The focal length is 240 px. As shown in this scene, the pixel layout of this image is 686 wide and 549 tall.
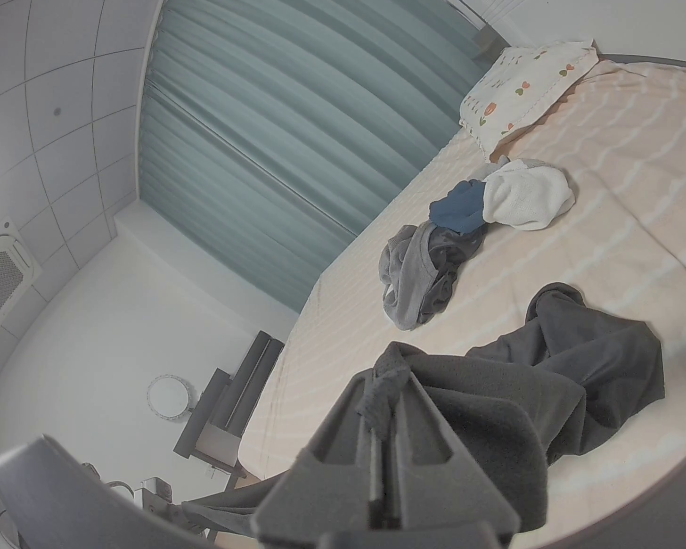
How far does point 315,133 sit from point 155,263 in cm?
265.3

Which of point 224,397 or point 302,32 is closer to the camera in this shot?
point 302,32

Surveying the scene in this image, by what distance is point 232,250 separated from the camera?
9.194 ft

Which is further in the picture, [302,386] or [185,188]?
[185,188]

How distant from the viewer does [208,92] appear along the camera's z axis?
1.517 metres

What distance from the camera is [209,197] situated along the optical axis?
2318 mm

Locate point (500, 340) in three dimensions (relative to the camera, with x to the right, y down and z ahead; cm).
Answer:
(19.1, 8.7, 26.1)

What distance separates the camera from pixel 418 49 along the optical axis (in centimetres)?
99.7

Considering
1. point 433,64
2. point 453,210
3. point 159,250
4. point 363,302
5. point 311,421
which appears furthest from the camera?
point 159,250

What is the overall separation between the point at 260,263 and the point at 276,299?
61.3 cm

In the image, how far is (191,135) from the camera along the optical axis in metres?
1.850

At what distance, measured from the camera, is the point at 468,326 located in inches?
14.67

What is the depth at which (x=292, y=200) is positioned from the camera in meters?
2.026

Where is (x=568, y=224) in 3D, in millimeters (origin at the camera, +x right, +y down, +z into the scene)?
(334, -66, 266)

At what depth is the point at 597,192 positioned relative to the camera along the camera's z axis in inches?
8.93

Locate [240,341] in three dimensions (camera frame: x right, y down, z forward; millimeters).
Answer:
(-1326, 872, 3065)

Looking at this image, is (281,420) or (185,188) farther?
(185,188)

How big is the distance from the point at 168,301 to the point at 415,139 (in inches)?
129.37

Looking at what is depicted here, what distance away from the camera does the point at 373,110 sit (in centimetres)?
133.1

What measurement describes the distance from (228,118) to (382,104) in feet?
4.081

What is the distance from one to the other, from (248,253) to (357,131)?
73.86 inches

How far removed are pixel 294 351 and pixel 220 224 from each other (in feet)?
6.224

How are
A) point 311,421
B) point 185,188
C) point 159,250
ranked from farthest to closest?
point 159,250 > point 185,188 > point 311,421
